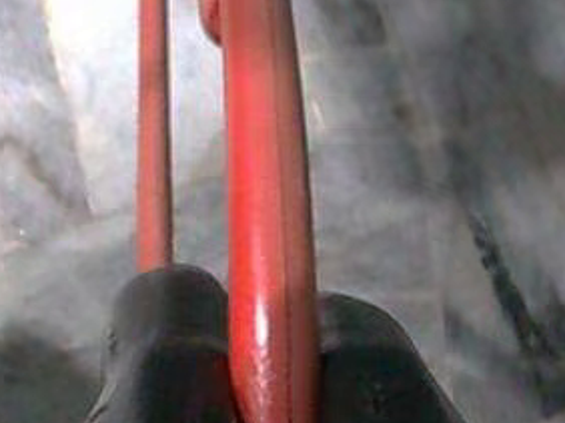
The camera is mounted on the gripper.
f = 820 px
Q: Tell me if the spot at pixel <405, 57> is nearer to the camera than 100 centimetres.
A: yes
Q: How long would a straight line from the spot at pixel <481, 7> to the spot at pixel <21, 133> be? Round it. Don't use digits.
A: forty-six centimetres
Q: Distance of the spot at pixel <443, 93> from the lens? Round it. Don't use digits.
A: seventy-eight centimetres
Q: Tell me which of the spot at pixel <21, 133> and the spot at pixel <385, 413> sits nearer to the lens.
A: the spot at pixel <385, 413>
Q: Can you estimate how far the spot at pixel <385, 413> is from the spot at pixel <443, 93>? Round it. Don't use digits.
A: seventy-four centimetres
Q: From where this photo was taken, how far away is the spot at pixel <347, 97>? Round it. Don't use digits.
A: seventy-seven centimetres
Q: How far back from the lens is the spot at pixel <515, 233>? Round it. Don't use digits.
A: seventy-five centimetres
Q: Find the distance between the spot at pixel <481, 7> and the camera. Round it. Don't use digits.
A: eighty-three centimetres
